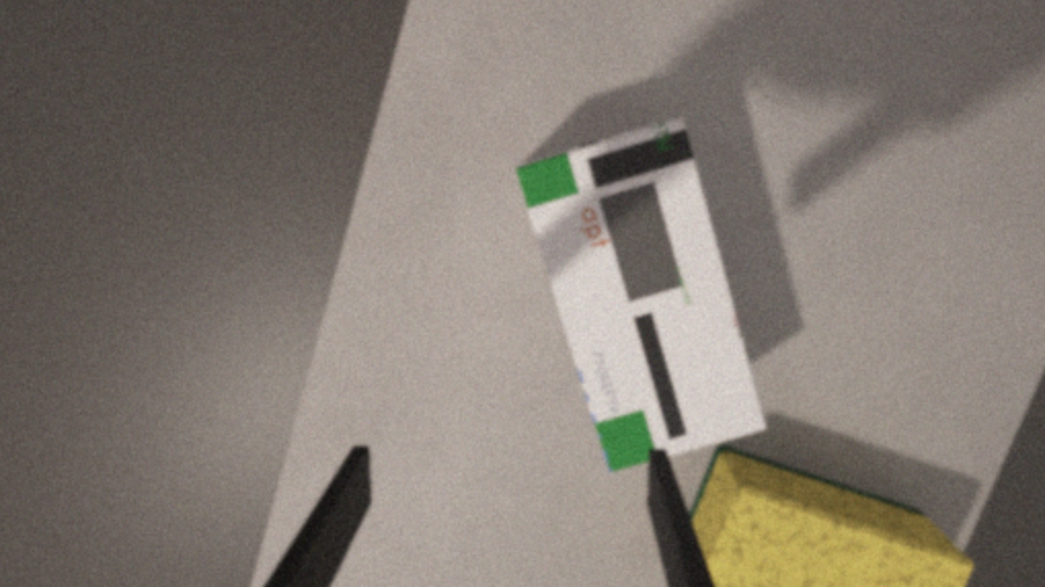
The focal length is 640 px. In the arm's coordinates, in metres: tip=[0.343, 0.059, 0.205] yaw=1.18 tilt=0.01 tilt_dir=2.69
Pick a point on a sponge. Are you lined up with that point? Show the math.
Sponge: at (828, 567)
Going straight down, the gripper lands at: (527, 331)
Gap right in the image ≈ 0.121 m
Gap up in the image ≈ -0.083 m
Image right, in the arm's axes = (cos(yaw), sin(yaw)) = (cos(1.18), sin(1.18)) = (0.381, 0.925)
Image up, in the arm's axes = (-sin(yaw), cos(yaw)) = (-0.925, 0.381)
Move = gap right × image right + gap up × image up = 0.121 × (0.381, 0.925) + (-0.083) × (-0.925, 0.381) = (0.123, 0.080) m
New position = tip + move = (0.343, 0.059) + (0.123, 0.080) = (0.466, 0.139) m
Length of the move = √(0.123² + 0.080²) = 0.147 m
Lined up (within 0.02 m)? 0.147 ≥ 0.02, so no
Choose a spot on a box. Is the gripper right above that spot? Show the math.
Box: at (643, 292)
Going straight down, the gripper lands at: (527, 331)
Gap right in the image ≈ 0.043 m
Gap up in the image ≈ 0.031 m
Image right, in the arm's axes = (cos(yaw), sin(yaw)) = (cos(1.18), sin(1.18)) = (0.381, 0.925)
Image up, in the arm's axes = (-sin(yaw), cos(yaw)) = (-0.925, 0.381)
Move = gap right × image right + gap up × image up = 0.043 × (0.381, 0.925) + 0.031 × (-0.925, 0.381) = (-0.012, 0.052) m
New position = tip + move = (0.343, 0.059) + (-0.012, 0.052) = (0.331, 0.111) m
Length of the move = √((-0.012)² + 0.052²) = 0.053 m
Lined up (within 0.02 m)? 0.053 ≥ 0.02, so no
